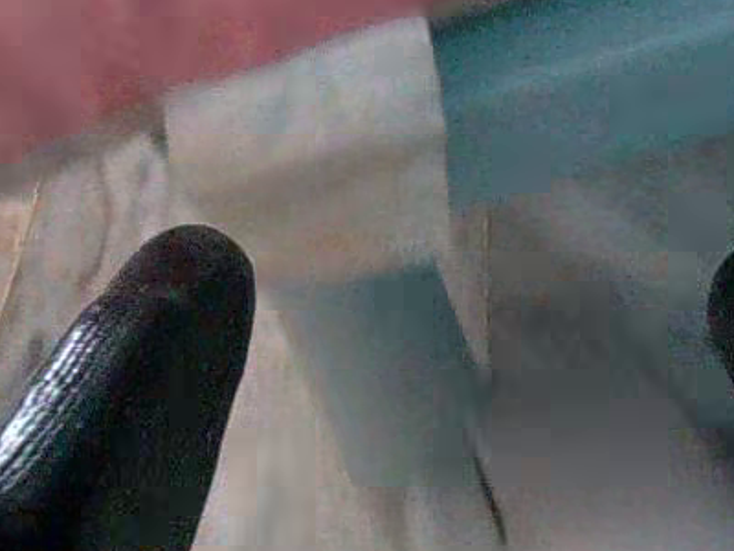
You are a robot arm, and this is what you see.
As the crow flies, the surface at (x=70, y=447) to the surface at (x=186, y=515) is 24 mm.
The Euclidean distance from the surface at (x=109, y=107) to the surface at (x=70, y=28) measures 13 mm.
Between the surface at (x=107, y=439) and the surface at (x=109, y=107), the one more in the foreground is the surface at (x=107, y=439).
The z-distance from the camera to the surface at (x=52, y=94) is 119 mm.
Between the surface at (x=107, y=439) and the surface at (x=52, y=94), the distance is 73 mm.
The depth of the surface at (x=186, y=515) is 84 mm.
